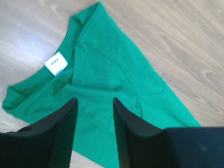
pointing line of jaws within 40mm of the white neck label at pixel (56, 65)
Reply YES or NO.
NO
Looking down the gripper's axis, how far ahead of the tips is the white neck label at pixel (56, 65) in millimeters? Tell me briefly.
Around 108mm forward.
